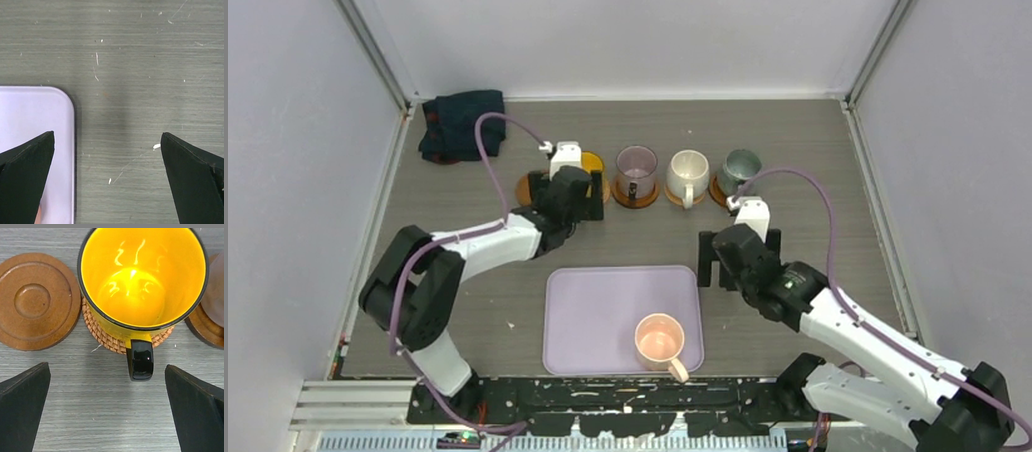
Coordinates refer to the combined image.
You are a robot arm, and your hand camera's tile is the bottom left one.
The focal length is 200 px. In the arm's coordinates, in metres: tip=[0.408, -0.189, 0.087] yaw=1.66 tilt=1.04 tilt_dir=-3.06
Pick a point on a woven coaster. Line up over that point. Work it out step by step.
Woven coaster: at (102, 338)
Where the gripper would land: (105, 370)
Gap right in the picture ~ -0.004 m
Gap up in the picture ~ 0.033 m
Picture right, in the arm's axes = (cos(yaw), sin(yaw)) = (cos(1.66), sin(1.66)) = (-0.089, 0.996)
Picture up, in the arm's axes = (-sin(yaw), cos(yaw)) = (-0.996, -0.089)
Move = gap right * picture right + gap up * picture up = -0.004 * (-0.089, 0.996) + 0.033 * (-0.996, -0.089) = (-0.033, -0.007) m
Goal = tip + move = (0.408, -0.189) + (-0.033, -0.007) = (0.375, -0.196) m
Length of the move = sqrt((-0.033)**2 + (-0.007)**2) = 0.034 m
Already lined up (within 0.02 m)? 0.034 >= 0.02, so no
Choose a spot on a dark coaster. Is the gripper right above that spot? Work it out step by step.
Dark coaster: at (210, 330)
Where the gripper would land: (105, 370)
Gap right in the picture ~ 0.110 m
Gap up in the picture ~ 0.043 m
Picture right, in the arm's axes = (cos(yaw), sin(yaw)) = (cos(1.66), sin(1.66)) = (-0.089, 0.996)
Picture up, in the arm's axes = (-sin(yaw), cos(yaw)) = (-0.996, -0.089)
Move = gap right * picture right + gap up * picture up = 0.110 * (-0.089, 0.996) + 0.043 * (-0.996, -0.089) = (-0.053, 0.106) m
Goal = tip + move = (0.408, -0.189) + (-0.053, 0.106) = (0.355, -0.083) m
Length of the move = sqrt((-0.053)**2 + 0.106**2) = 0.119 m
Lined up (within 0.02 m)? 0.119 >= 0.02, so no
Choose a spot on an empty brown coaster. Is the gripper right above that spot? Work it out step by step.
Empty brown coaster: at (31, 299)
Where the gripper would land: (105, 370)
Gap right in the picture ~ -0.085 m
Gap up in the picture ~ 0.076 m
Picture right, in the arm's axes = (cos(yaw), sin(yaw)) = (cos(1.66), sin(1.66)) = (-0.089, 0.996)
Picture up, in the arm's axes = (-sin(yaw), cos(yaw)) = (-0.996, -0.089)
Move = gap right * picture right + gap up * picture up = -0.085 * (-0.089, 0.996) + 0.076 * (-0.996, -0.089) = (-0.068, -0.091) m
Goal = tip + move = (0.408, -0.189) + (-0.068, -0.091) = (0.340, -0.280) m
Length of the move = sqrt((-0.068)**2 + (-0.091)**2) = 0.114 m
Lined up (within 0.02 m)? 0.114 >= 0.02, so no
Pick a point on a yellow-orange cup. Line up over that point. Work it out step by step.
Yellow-orange cup: at (142, 275)
Where the gripper would land: (105, 370)
Gap right in the picture ~ 0.034 m
Gap up in the picture ~ 0.093 m
Picture right, in the arm's axes = (cos(yaw), sin(yaw)) = (cos(1.66), sin(1.66)) = (-0.089, 0.996)
Picture up, in the arm's axes = (-sin(yaw), cos(yaw)) = (-0.996, -0.089)
Move = gap right * picture right + gap up * picture up = 0.034 * (-0.089, 0.996) + 0.093 * (-0.996, -0.089) = (-0.096, 0.026) m
Goal = tip + move = (0.408, -0.189) + (-0.096, 0.026) = (0.312, -0.163) m
Length of the move = sqrt((-0.096)**2 + 0.026**2) = 0.099 m
Already lined up (within 0.02 m)? 0.099 >= 0.02, so no
